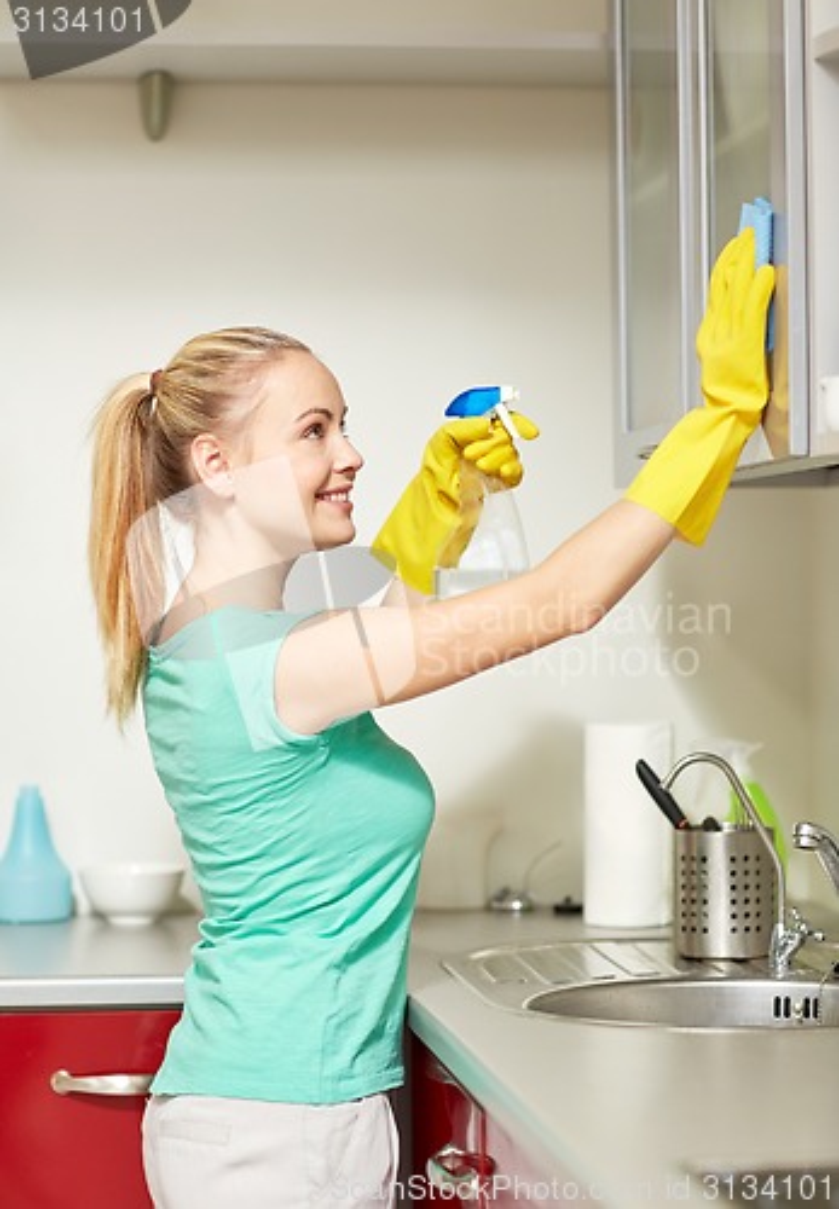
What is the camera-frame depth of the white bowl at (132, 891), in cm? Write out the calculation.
Edge pixels: (79, 877), (184, 876)
Physical span parallel to the image plane ≈ 13.1 cm
Span in pixels = √((184 − 79)² + (877 − 876)²) = 105 px
Focal length ≈ 2050 px
Depth = focal length × physical span / span in pixels = 2050 × 13.1 / 105 = 255.8 cm
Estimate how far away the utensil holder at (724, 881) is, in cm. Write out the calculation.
Edge pixels: (724, 822), (724, 961)
Physical span parallel to the image plane ≈ 15.3 cm
Span in pixels = 961 − 822 = 139 px
Depth = focal length × physical span / span in pixels = 2050 × 15.3 / 139 = 225.6 cm
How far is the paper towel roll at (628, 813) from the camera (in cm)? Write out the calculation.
Edge pixels: (628, 724), (628, 929)
Physical span parallel to the image plane ≈ 25.3 cm
Span in pixels = 929 − 724 = 205 px
Depth = focal length × physical span / span in pixels = 2050 × 25.3 / 205 = 253.0 cm
